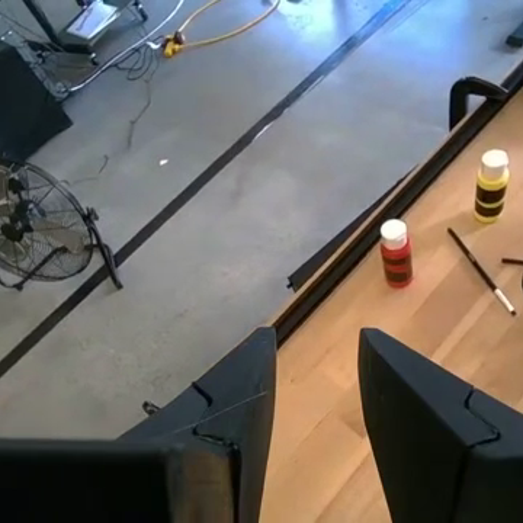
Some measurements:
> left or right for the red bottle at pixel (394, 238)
Right
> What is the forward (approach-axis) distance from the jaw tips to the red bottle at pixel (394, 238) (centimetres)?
39.3 cm
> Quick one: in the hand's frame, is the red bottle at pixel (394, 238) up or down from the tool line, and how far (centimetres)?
9.1 cm down
